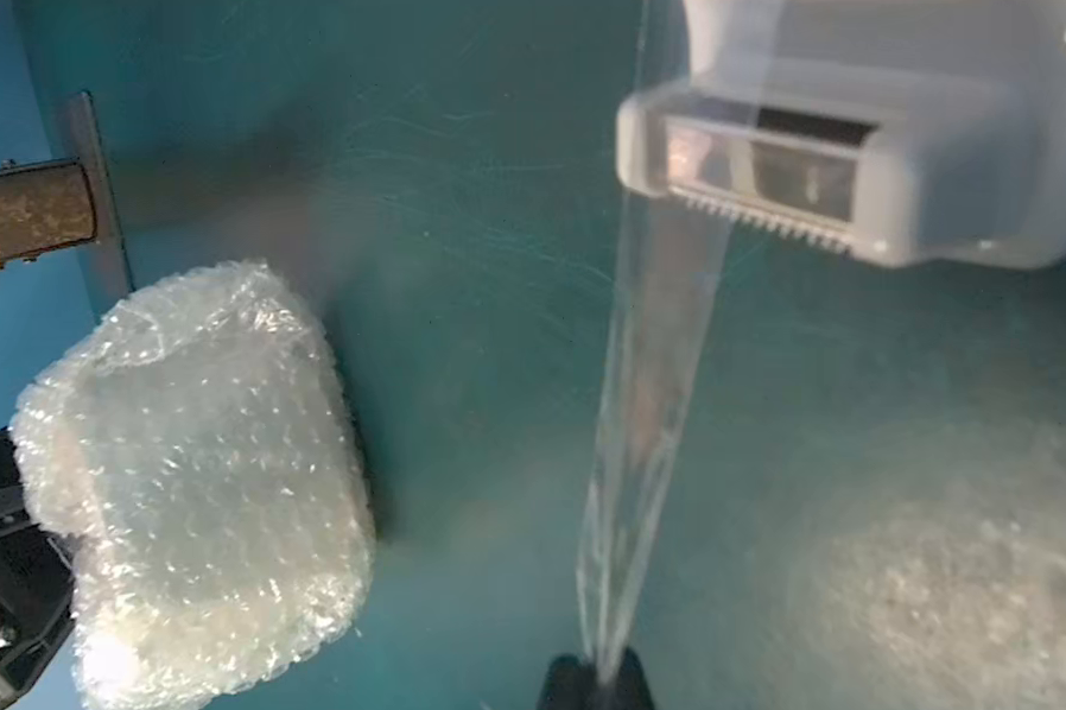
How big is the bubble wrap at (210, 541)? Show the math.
True size ≈ 12.2 cm
Edge pixels: (140, 291), (250, 684)
Size in the image = √((250 - 140)² + (684 - 291)²) = 408 px
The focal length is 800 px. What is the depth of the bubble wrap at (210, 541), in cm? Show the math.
Depth = focal length × true size / size in the image = 800 × 12.2 / 408 = 23.9 cm
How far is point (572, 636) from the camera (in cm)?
20.3
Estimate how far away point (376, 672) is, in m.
0.319
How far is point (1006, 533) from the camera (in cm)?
11.2
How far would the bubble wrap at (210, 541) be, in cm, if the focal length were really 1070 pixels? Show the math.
Depth = focal length × true size / size in the image = 1070 × 12.2 / 408 = 32.0 cm
